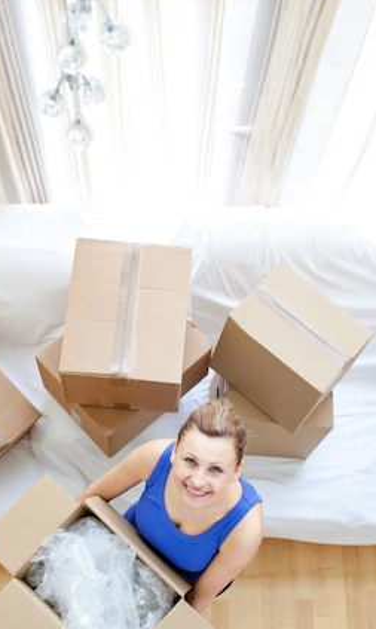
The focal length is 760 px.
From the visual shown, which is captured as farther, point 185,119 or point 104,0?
point 185,119

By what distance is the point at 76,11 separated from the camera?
1.01 metres

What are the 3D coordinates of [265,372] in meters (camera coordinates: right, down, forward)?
(0.18, 0.14, 1.81)

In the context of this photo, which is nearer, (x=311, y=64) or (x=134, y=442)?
(x=311, y=64)

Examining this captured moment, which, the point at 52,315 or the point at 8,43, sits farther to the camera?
the point at 52,315

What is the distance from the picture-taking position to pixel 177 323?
5.42 feet

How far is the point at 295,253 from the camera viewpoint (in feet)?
7.00

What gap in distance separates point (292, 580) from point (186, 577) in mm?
689

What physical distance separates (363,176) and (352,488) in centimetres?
86

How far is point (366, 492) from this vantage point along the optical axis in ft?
6.88

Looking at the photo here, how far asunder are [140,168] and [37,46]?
0.50 meters

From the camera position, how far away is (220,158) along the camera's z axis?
2106mm

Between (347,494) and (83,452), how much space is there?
0.73m

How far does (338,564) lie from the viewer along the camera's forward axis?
2.24 m

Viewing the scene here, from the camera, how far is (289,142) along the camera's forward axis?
6.46 ft

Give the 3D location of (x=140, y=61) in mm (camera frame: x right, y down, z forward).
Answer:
(-108, -573, 1737)

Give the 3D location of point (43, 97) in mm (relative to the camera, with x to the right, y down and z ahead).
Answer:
(-216, -324, 1139)

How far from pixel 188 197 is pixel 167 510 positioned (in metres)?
1.01

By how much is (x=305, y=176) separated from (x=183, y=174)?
34 cm

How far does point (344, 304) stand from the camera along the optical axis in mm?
2188

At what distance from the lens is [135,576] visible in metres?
1.46
